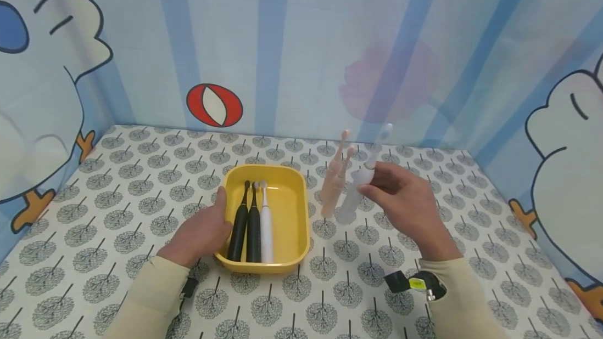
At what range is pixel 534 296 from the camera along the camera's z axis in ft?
1.748

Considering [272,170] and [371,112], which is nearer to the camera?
[272,170]

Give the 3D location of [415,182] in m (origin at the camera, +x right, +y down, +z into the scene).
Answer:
(0.151, 0.019, 0.383)

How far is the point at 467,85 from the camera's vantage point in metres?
0.686

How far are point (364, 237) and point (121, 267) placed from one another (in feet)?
1.439

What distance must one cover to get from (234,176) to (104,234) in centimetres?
25.9

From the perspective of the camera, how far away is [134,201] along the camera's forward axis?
0.561 m

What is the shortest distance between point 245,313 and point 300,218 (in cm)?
21.1

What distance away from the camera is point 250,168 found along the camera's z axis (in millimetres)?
613

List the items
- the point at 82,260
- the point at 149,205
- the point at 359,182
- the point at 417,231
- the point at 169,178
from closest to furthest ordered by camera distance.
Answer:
the point at 417,231 < the point at 359,182 < the point at 82,260 < the point at 149,205 < the point at 169,178

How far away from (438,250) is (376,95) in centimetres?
46.1

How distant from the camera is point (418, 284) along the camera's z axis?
368mm

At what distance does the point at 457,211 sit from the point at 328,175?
0.334 m

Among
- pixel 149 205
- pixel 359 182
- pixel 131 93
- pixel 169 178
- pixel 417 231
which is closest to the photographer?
pixel 417 231

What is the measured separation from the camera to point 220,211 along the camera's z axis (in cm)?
46.7

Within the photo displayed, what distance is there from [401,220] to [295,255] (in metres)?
0.217

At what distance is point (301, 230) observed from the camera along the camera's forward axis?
21.81 inches

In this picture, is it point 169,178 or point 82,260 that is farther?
point 169,178

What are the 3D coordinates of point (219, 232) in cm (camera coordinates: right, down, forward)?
(-12.8, 10.9, 43.8)

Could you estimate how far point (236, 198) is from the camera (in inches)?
23.48

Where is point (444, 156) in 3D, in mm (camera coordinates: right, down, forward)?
(407, -40, 821)

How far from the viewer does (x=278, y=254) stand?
0.506 m

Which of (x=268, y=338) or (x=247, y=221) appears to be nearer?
(x=268, y=338)
